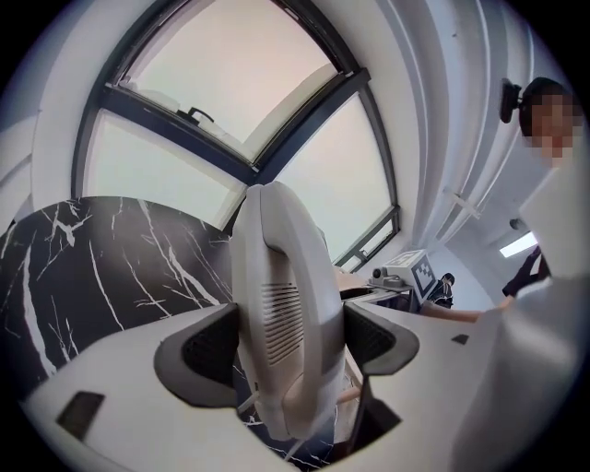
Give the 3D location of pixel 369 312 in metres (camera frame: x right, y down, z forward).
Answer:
(0.052, 0.052, 0.082)

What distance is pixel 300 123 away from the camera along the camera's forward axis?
1.883 feet

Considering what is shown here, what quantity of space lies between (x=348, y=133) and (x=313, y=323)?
1.105 metres

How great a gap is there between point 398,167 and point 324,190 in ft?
2.590

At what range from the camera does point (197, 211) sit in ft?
2.355

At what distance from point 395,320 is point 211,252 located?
42.0 centimetres

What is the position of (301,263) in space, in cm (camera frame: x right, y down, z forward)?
(0.6, 1.8, 9.1)

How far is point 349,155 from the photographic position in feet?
3.013

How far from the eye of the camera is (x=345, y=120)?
0.718 meters

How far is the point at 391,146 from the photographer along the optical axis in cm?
89.1

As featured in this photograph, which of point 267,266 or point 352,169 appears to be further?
point 352,169

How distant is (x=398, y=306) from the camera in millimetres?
152

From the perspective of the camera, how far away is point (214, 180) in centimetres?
65.1

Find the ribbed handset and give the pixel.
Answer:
(282, 303)

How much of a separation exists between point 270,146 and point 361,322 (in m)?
0.757

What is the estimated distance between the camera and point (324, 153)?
83.8cm

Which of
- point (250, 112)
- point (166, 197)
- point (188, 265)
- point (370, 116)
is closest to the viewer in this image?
point (188, 265)

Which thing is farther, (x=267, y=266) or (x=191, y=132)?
(x=191, y=132)
